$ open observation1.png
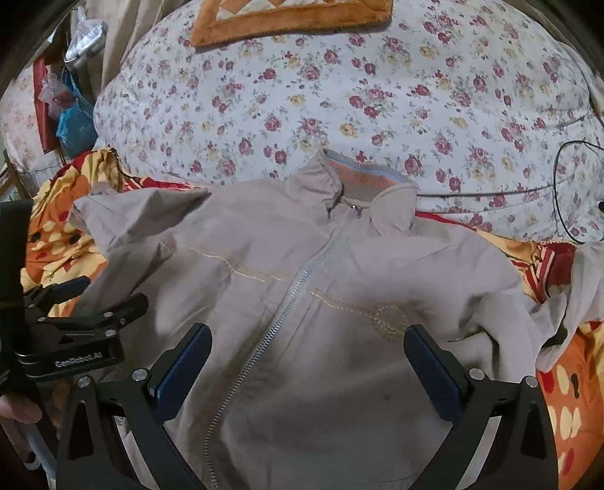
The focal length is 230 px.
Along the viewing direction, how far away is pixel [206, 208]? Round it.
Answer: The photo places pixel [206, 208] at a depth of 29cm.
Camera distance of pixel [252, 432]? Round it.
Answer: The camera's distance to pixel [252, 432] comes out to 10cm.
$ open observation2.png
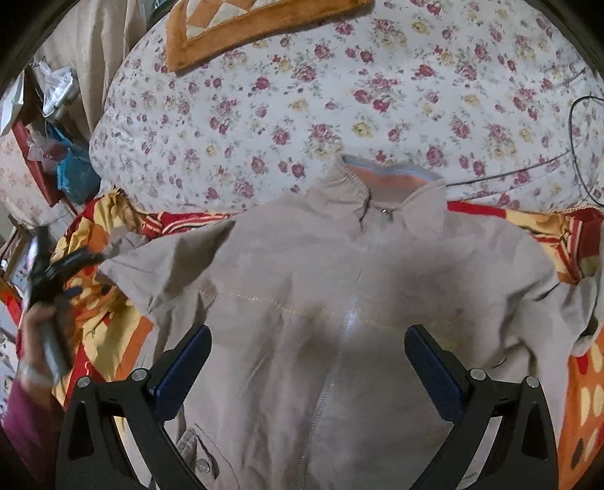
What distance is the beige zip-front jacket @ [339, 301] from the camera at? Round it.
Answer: The beige zip-front jacket @ [339, 301] is at a depth of 21cm.
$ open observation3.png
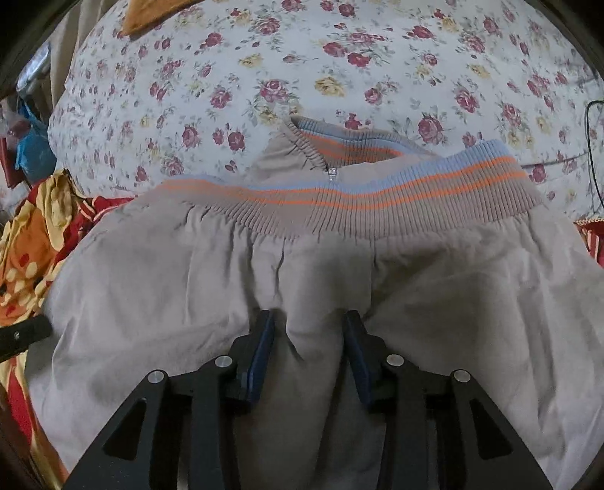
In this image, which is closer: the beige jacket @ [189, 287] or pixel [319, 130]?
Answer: In the depth comparison of the beige jacket @ [189, 287] and pixel [319, 130], the closer one is the beige jacket @ [189, 287].
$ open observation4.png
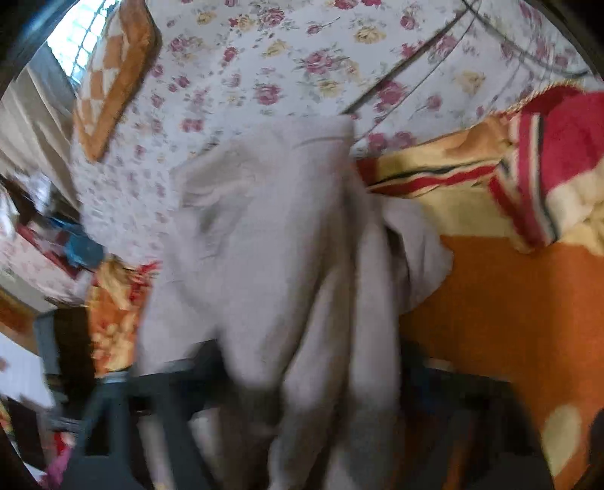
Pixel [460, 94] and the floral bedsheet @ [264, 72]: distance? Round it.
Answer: From pixel [460, 94] to the floral bedsheet @ [264, 72] it is 19cm.
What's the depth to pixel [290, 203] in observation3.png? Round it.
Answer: The distance from the camera to pixel [290, 203] in observation3.png is 16cm.
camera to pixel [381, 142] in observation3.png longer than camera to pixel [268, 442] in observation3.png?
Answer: yes
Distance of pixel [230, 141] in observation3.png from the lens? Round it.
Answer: From where the picture was taken, pixel [230, 141] in observation3.png is about 21cm away.
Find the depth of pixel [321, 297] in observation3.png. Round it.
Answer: As far as I can tell, pixel [321, 297] in observation3.png is 11cm from the camera.
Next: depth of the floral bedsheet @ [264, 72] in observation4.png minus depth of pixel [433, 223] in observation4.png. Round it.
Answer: The floral bedsheet @ [264, 72] in observation4.png is farther from the camera than pixel [433, 223] in observation4.png by 5cm.
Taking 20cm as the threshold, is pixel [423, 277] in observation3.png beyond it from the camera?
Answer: no
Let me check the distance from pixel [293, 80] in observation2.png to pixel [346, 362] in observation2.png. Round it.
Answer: The real-world distance between pixel [293, 80] in observation2.png and pixel [346, 362] in observation2.png is approximately 37cm.
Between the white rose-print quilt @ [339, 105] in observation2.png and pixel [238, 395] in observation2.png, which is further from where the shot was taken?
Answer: Depth comparison of pixel [238, 395] in observation2.png and the white rose-print quilt @ [339, 105] in observation2.png: the farther is the white rose-print quilt @ [339, 105] in observation2.png.
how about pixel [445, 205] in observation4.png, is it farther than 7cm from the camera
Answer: yes
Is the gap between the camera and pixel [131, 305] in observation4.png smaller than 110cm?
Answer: yes
